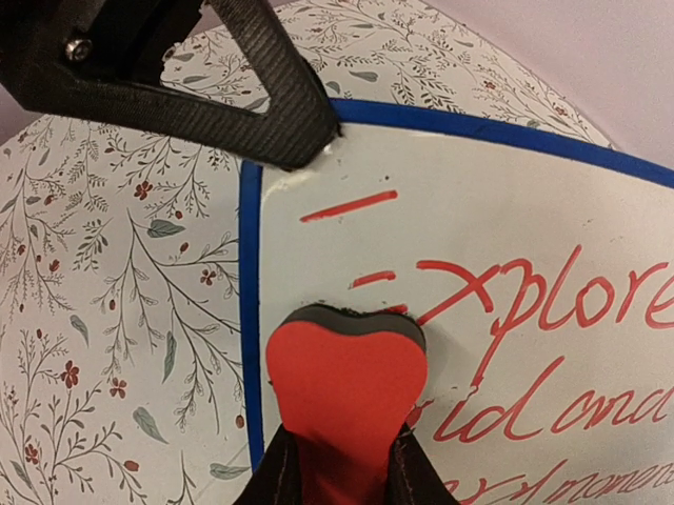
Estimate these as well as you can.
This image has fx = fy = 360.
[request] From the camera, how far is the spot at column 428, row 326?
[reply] Looks like 94 millimeters.
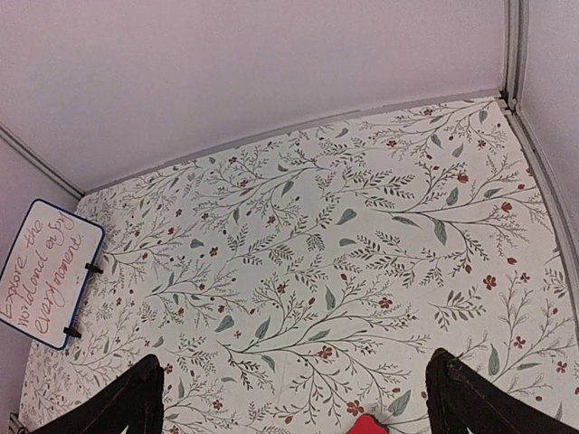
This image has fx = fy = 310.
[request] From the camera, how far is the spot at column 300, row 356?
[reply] Looks like 343 millimeters.
